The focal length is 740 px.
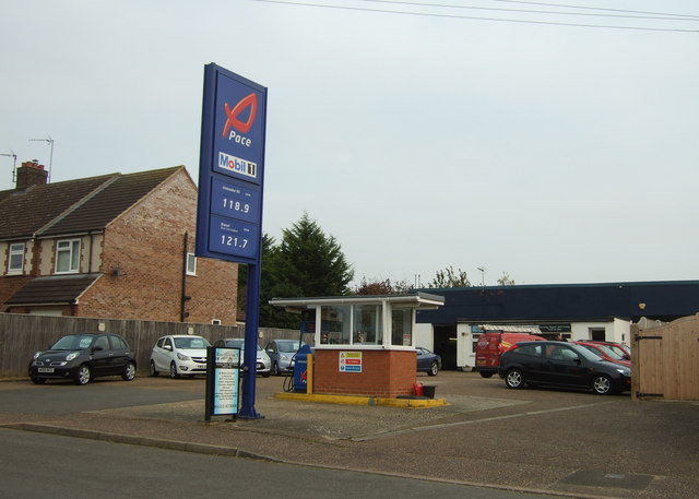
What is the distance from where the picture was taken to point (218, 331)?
32625 millimetres

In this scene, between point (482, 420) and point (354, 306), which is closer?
point (482, 420)

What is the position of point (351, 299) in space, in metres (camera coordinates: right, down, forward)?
(0.04, 1.19, 17.52)

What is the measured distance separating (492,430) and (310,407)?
455 cm

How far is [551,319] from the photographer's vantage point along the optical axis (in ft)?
133

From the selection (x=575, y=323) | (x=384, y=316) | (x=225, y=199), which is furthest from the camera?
(x=575, y=323)

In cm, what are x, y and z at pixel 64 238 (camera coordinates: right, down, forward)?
(-1266, -49, 3297)

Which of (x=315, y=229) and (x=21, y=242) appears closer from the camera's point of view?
(x=21, y=242)

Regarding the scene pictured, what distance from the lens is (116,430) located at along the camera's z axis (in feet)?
39.9

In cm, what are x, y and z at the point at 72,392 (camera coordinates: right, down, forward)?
(-732, 378, 1959)

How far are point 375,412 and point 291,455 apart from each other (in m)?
5.18

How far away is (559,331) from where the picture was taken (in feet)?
131

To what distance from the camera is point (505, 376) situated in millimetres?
23000

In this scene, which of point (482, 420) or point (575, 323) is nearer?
point (482, 420)

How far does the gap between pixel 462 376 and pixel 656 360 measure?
14.8 meters

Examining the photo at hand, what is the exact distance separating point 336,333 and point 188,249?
20.2 meters

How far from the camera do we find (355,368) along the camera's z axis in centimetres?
1723

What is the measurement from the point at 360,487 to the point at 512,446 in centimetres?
384

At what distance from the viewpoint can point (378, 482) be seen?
8.63 meters

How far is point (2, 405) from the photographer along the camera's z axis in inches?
633

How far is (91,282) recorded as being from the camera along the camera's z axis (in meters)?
31.0

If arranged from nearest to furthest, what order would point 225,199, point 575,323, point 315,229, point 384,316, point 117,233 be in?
point 225,199
point 384,316
point 117,233
point 575,323
point 315,229

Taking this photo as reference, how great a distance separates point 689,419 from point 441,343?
30.2 metres
